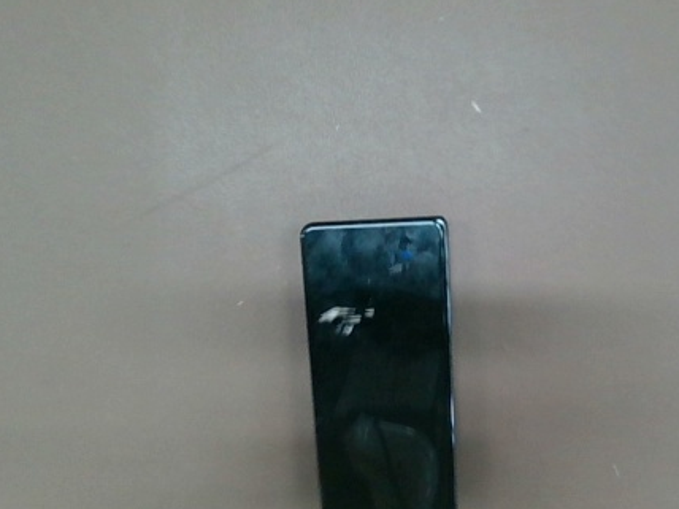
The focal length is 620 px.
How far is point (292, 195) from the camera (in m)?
0.299
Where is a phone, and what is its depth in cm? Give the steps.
Position in the image: (378, 370)
Edge pixels: (311, 374), (451, 367)
Span in pixels = √((451 - 311)² + (374 - 367)²) = 140 px
Physical span ≈ 6.9 cm
Depth = focal length × physical span / span in pixels = 620 × 6.9 / 140 = 30.6 cm
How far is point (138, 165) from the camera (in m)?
0.294
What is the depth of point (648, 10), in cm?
28.6
